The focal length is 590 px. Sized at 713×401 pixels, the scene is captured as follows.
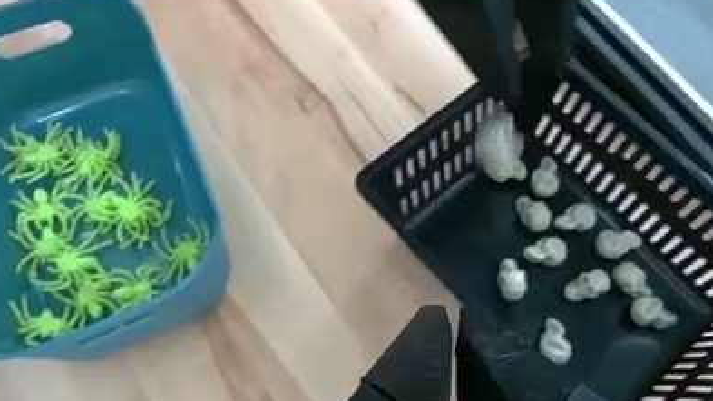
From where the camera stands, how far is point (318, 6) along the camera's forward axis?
1.128 feet

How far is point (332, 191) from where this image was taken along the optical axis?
0.965 feet

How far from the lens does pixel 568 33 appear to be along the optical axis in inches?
7.09

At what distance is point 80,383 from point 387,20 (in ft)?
0.78

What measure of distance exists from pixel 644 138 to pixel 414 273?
0.12 metres

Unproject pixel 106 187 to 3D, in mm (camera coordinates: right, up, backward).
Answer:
(-119, 6, -293)

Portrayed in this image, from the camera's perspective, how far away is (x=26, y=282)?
27.0cm

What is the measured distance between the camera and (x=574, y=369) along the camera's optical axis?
0.808 ft

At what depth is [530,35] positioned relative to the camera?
0.617ft

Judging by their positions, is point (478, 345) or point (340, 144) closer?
point (478, 345)

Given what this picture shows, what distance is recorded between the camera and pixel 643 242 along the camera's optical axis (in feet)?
0.87

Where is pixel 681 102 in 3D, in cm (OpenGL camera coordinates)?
(16.3, 4.9, -28.5)

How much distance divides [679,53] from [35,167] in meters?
1.43

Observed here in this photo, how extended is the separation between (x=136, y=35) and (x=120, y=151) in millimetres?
56

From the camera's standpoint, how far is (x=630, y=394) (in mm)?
239

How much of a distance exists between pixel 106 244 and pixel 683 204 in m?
0.26

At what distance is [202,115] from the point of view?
31.6 cm

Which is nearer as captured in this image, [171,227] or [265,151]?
[171,227]

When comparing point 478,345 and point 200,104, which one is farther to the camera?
point 200,104

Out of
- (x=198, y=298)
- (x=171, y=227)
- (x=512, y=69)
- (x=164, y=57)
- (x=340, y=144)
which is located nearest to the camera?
(x=512, y=69)

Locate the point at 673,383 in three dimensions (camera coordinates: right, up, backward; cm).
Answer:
(13.0, -7.5, -22.7)

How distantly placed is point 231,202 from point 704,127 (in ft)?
0.77

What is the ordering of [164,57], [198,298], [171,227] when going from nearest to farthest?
1. [198,298]
2. [171,227]
3. [164,57]
